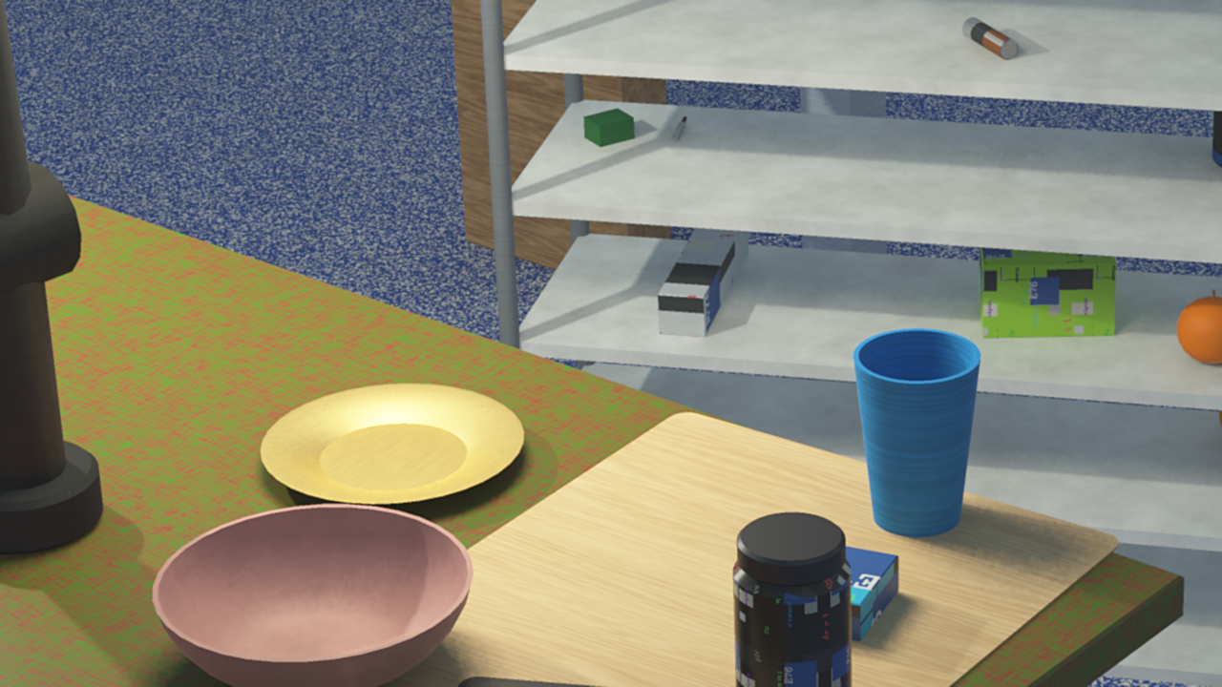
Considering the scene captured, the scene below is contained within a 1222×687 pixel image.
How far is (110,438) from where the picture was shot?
7.251 ft

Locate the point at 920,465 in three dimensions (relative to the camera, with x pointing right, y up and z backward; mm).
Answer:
(179, -70, -2024)

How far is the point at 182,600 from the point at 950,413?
449 millimetres

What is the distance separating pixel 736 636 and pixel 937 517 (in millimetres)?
276

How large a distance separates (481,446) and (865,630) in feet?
1.057

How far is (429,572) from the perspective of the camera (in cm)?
197.6

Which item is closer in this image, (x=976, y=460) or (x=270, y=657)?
(x=270, y=657)

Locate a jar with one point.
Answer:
(792, 603)

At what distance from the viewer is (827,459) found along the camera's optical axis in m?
2.144

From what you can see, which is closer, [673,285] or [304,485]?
[304,485]

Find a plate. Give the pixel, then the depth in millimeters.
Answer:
(391, 443), 2180 millimeters

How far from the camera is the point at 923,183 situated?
311.7 centimetres

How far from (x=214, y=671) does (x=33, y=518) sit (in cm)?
23.7

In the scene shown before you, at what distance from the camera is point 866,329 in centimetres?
317.2

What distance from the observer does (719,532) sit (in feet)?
6.775

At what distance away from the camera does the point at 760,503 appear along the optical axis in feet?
6.878

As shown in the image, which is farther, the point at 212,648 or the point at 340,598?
the point at 340,598

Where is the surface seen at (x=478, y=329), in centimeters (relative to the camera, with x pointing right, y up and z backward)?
(-14.7, 1.5, -388.9)

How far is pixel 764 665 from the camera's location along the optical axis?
1.791m
